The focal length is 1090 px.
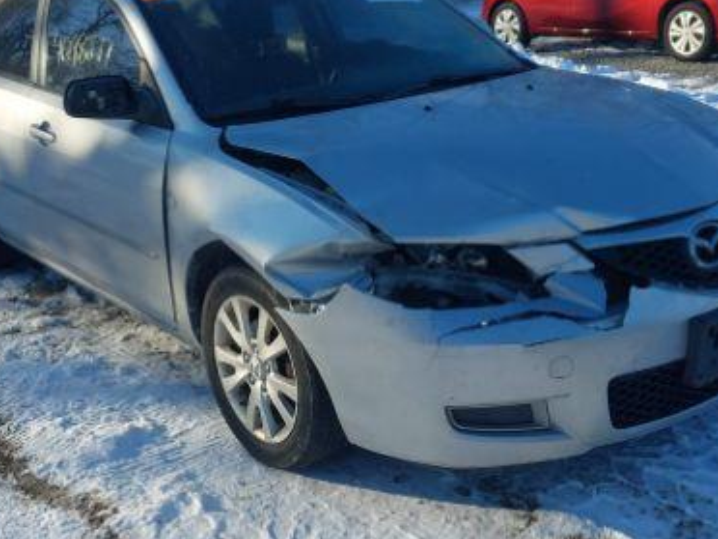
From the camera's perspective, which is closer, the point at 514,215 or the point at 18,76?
the point at 514,215

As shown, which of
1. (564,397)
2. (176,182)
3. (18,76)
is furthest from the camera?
(18,76)

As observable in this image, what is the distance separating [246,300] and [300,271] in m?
0.32

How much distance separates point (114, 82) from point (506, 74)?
1.64m

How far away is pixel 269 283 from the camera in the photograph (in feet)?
11.1

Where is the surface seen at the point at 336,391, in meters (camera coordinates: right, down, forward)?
(-0.07, 0.37, 3.33)

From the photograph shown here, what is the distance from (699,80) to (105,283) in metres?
7.29

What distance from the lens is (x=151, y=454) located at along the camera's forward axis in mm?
3849

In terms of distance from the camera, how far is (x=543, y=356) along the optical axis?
122 inches

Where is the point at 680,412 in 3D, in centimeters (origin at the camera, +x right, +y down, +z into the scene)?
(98, 44, 340)

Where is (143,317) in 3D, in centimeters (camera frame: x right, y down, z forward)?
(-89, 20, 442)

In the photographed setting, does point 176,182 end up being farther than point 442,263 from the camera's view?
Yes

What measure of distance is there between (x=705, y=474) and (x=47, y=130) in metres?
3.00

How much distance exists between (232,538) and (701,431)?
1.62 meters

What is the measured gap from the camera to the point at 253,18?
14.3 feet

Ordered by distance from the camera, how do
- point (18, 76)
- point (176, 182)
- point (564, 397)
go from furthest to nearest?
point (18, 76)
point (176, 182)
point (564, 397)

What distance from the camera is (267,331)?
3514 mm

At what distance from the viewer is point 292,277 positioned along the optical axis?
3.30 m

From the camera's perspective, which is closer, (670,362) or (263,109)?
(670,362)

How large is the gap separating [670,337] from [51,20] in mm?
3161

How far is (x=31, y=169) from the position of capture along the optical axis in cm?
488

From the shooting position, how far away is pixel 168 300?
4066mm

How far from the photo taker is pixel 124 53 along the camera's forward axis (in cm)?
433
